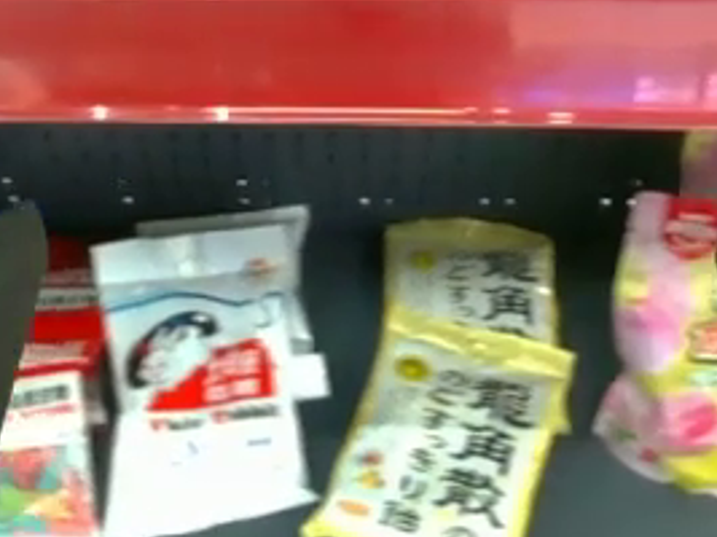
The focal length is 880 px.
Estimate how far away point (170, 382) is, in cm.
61.3
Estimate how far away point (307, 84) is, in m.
0.265
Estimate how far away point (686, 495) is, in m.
0.599
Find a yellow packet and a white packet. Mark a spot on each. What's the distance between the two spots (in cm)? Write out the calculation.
Yellow packet: at (436, 476), depth ≈ 57.9 cm
White packet: at (210, 468), depth ≈ 58.5 cm
Gap in the image plane ≈ 14.9 cm
Depth gap = 58.5 − 57.9 = 0.6 cm
Distance = √(gap in the image plane² + depth gap²) = √(14.9² + 0.6²) = 14.9 cm
